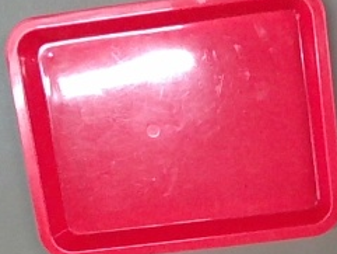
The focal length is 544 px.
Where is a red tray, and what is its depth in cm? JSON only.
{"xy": [180, 123], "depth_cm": 59.4}
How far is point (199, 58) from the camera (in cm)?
58.3
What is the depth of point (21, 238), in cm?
61.9
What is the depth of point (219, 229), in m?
0.594
